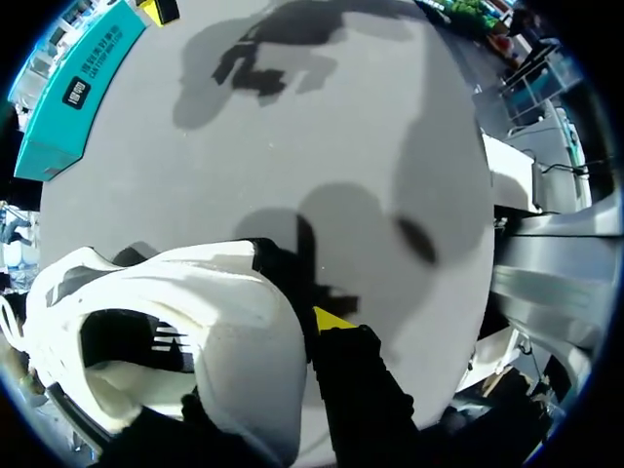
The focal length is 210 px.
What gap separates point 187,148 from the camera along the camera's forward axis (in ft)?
0.565

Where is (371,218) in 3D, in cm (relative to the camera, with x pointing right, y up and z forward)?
(5.7, 1.2, 17.0)

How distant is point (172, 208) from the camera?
0.173 m

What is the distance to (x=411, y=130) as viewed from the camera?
168 mm

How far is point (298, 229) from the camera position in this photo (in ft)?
0.563

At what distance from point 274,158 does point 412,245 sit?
0.146 metres

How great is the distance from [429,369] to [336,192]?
8.93 inches

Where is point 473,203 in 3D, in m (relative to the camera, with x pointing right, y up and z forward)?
(0.182, 0.033, 0.168)

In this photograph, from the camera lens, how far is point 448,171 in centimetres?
16.8

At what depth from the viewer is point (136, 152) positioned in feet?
0.568

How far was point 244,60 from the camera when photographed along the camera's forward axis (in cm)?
17.0

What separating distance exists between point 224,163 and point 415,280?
0.208 m

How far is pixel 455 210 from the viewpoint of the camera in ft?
0.553

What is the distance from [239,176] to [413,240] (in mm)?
167

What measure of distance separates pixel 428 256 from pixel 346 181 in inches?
4.12

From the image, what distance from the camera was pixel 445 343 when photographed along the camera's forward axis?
0.556 ft

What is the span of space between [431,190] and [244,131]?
0.612 ft

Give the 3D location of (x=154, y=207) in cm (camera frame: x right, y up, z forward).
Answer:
(-15.8, 2.8, 17.3)
